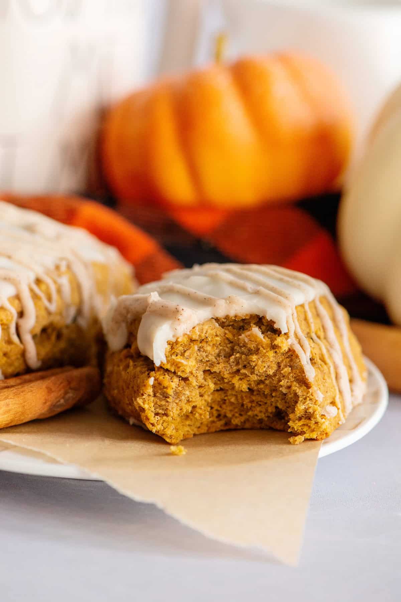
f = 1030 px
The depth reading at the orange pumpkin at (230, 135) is 15.6 inches.
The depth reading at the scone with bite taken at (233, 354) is 10.9 inches.
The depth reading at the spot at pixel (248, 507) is 9.5 inches.
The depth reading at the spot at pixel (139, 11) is 18.3 inches.
